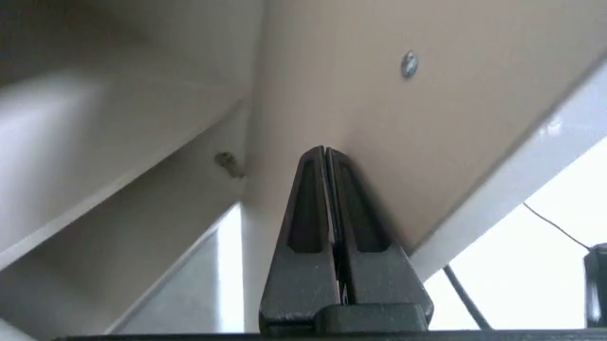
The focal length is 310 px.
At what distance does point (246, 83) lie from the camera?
1.535 ft

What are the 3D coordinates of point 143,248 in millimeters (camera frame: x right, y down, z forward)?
(-282, 132, 550)

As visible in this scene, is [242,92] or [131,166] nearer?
[131,166]

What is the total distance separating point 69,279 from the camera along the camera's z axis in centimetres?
48.6

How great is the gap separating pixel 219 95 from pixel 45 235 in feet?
0.918

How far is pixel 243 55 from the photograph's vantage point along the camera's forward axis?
1.435ft

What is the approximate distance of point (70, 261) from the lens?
1.644 feet

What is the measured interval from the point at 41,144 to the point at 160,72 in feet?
0.629

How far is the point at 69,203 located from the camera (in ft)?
1.004

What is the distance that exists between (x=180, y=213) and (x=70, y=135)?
285 mm

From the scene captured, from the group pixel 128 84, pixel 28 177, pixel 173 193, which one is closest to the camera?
pixel 28 177

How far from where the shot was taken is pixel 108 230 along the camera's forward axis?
0.547 meters

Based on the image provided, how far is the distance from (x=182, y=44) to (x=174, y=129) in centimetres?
16.3

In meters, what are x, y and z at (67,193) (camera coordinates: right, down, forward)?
(-0.237, 0.019, 0.311)

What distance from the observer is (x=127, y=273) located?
51.9 centimetres

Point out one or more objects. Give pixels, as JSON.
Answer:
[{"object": "door", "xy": [446, 104]}]

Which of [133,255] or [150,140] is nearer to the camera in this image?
[150,140]

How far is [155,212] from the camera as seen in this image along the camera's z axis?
594 mm
